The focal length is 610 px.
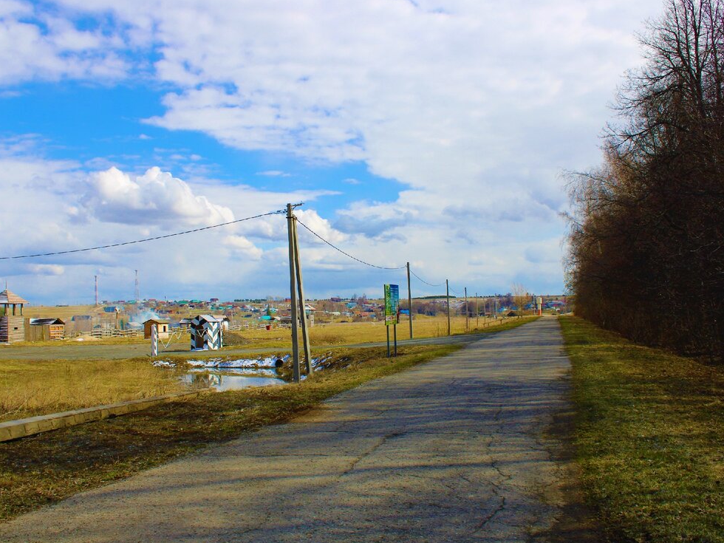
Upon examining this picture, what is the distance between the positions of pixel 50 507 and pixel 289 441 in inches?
127

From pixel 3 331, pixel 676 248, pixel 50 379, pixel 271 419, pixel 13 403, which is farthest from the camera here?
pixel 3 331

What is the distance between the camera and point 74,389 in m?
15.9

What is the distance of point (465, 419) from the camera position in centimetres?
933

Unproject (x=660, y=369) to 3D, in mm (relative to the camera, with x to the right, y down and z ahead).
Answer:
(7420, 2444, 15292)

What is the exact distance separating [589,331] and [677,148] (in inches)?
876

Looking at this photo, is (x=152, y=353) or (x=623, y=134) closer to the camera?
(x=623, y=134)

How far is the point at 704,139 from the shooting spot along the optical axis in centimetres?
1274

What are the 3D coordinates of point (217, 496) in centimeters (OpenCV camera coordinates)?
(-134, 208, 559)

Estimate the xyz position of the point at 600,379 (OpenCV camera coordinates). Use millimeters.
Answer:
(5191, 2347, 13342)

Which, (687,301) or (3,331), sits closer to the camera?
(687,301)

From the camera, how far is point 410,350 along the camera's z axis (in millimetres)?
30853

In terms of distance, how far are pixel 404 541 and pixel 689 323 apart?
18364 mm

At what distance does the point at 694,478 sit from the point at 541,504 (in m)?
1.61

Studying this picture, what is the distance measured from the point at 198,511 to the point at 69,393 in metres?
10.9

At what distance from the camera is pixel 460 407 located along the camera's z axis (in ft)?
34.2

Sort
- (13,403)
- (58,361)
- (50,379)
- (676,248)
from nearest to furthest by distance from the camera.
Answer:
(13,403)
(676,248)
(50,379)
(58,361)

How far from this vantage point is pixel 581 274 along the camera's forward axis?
3836 centimetres

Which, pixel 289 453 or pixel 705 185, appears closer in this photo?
pixel 289 453

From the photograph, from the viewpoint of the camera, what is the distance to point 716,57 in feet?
55.1

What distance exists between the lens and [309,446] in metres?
7.66

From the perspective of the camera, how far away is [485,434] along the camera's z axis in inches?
322

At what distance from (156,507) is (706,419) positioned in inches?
294
